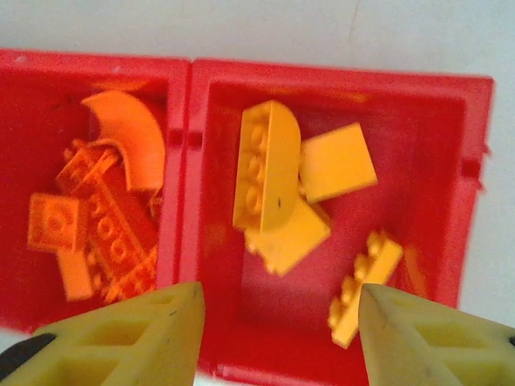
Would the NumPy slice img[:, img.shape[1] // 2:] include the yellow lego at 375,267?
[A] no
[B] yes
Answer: [B] yes
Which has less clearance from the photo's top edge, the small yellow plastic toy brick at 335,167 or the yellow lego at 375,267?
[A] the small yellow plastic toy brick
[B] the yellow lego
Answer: [A] the small yellow plastic toy brick
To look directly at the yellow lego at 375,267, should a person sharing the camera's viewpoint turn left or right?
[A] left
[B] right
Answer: [B] right
